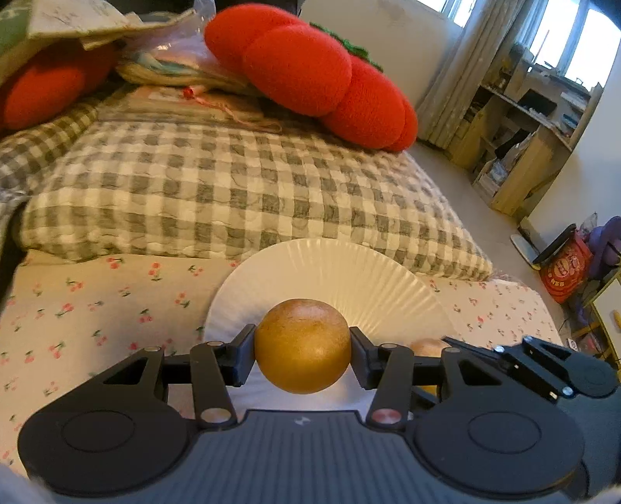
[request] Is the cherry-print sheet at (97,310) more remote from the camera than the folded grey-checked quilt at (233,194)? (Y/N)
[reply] N.
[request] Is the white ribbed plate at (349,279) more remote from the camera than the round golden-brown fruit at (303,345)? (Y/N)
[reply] Y.
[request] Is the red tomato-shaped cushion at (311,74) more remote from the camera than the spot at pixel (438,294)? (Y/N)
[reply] N.
